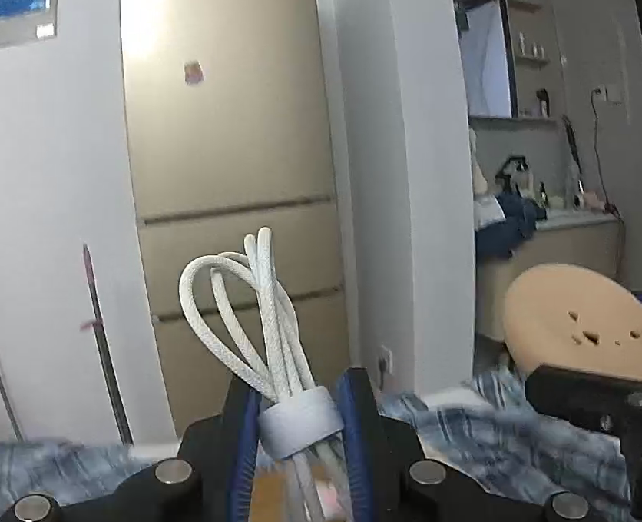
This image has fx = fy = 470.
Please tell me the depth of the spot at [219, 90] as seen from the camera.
About 1.097m from the camera.
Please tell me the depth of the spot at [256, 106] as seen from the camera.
About 1.134m from the camera.
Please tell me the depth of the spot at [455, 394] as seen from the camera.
About 0.617m from the camera.
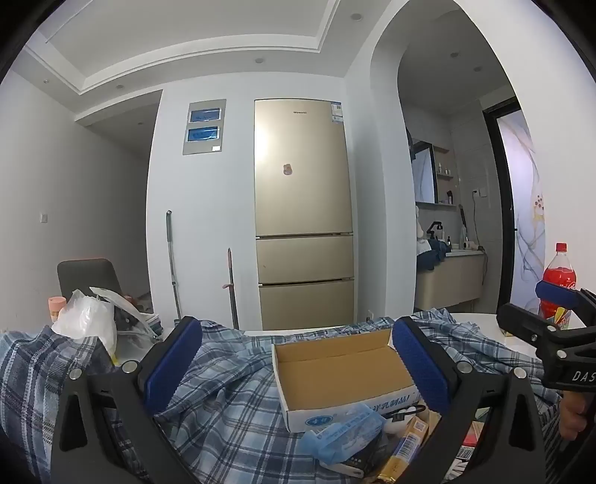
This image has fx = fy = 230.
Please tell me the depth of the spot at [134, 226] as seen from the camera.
About 2.930m from the camera.
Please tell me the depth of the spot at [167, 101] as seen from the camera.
About 1.466m from the camera.
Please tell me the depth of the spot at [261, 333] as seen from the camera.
About 0.525m from the camera.
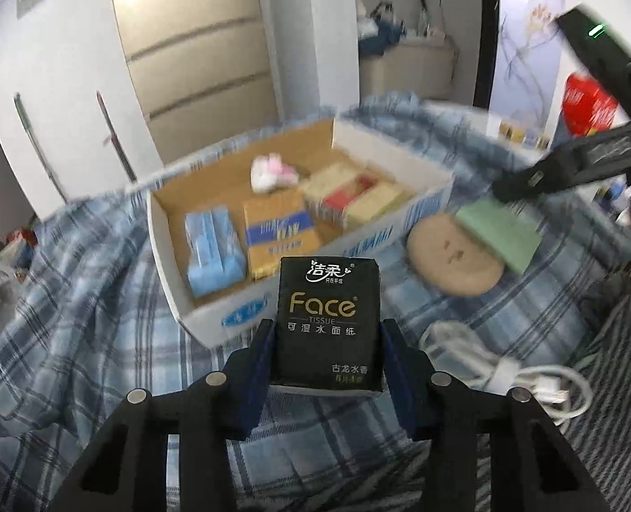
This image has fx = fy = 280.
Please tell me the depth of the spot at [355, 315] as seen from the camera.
About 0.115m from the camera.
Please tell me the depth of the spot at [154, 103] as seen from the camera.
About 0.766m from the camera.
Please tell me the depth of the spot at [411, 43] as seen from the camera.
About 1.112m from the camera.
